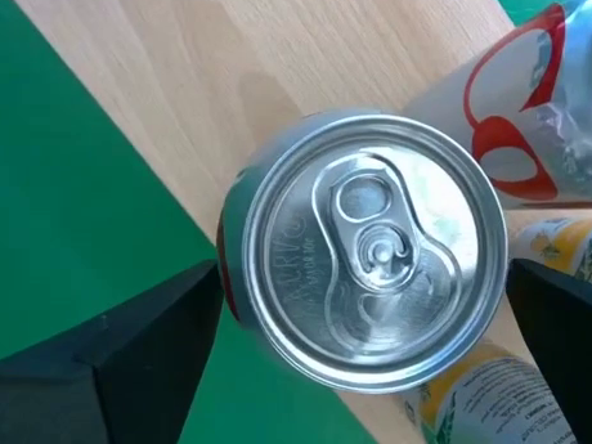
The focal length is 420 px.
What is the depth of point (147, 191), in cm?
23.2
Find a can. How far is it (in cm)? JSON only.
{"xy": [362, 232], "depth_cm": 9.3}
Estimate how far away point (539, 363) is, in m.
0.09
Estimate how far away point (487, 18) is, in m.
0.22
